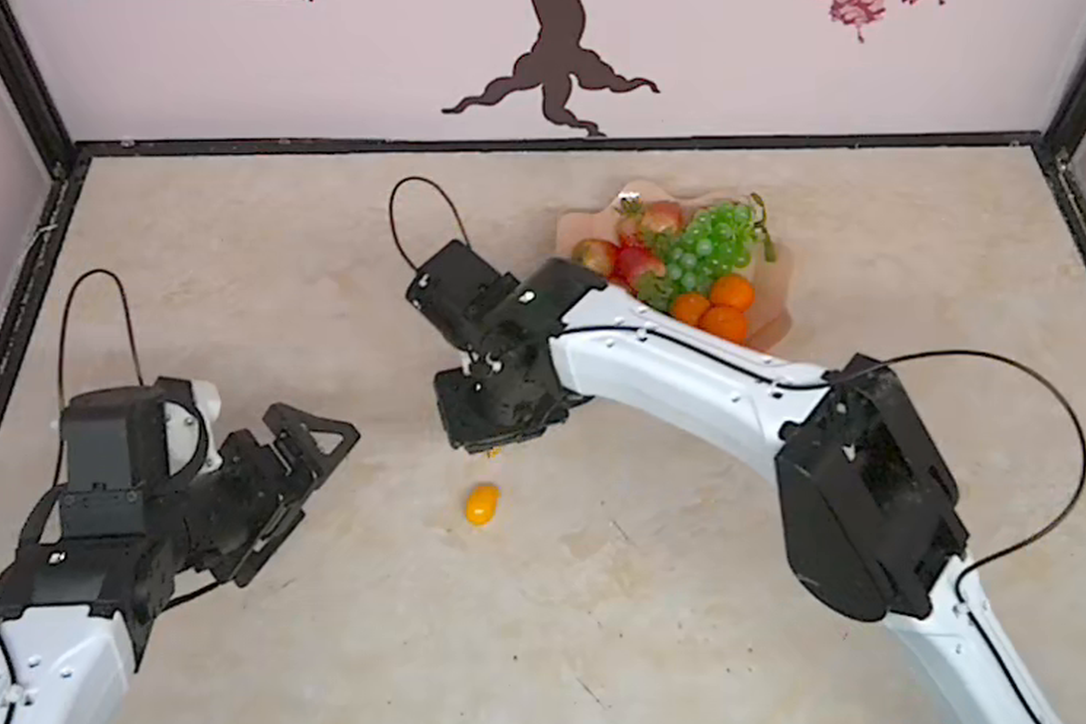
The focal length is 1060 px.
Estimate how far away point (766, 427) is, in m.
0.587
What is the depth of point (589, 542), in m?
0.930
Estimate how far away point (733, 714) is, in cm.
84.1
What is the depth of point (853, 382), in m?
0.590
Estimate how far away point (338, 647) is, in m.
0.875
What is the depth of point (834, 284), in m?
1.115
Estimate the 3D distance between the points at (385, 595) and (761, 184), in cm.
61.2
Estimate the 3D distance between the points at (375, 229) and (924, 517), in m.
0.704
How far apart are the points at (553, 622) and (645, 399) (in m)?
0.316
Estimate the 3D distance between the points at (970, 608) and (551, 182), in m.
0.690
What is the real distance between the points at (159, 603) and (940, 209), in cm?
91.2
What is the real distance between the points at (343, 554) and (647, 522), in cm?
27.1
